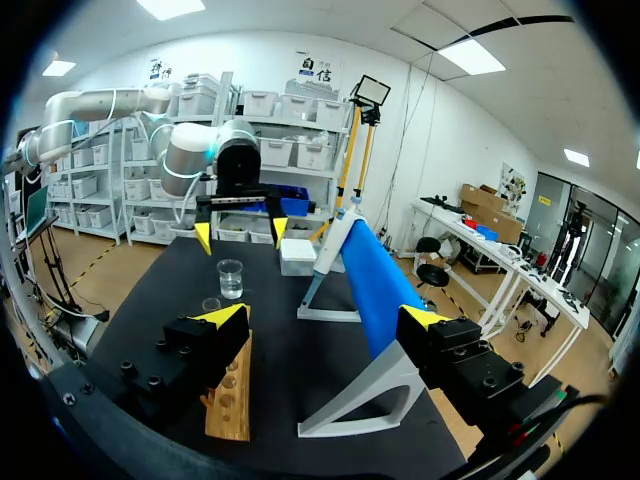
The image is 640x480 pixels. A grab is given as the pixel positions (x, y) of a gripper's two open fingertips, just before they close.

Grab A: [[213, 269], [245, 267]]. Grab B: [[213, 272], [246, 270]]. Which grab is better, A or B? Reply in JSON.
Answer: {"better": "B", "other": "slips"}

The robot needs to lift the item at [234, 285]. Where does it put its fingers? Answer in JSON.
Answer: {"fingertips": [[214, 276], [246, 275]]}

